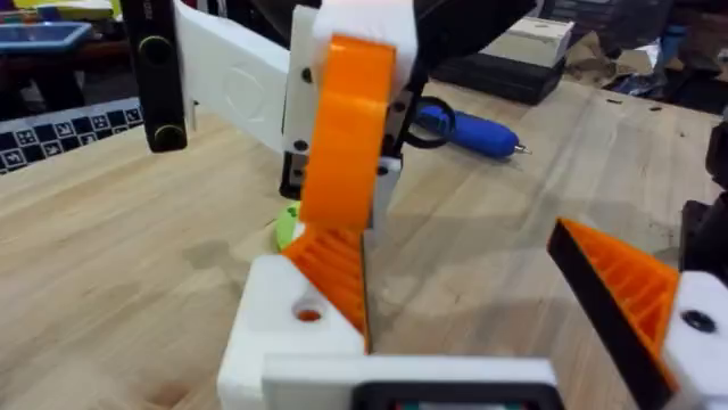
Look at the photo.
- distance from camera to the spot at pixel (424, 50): 27.9 centimeters
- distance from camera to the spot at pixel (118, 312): 34.8 centimeters
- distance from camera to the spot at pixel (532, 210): 49.8 centimeters
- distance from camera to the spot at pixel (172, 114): 27.3 centimeters
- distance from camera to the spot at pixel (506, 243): 44.6 centimeters
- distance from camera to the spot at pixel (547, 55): 75.9 centimeters
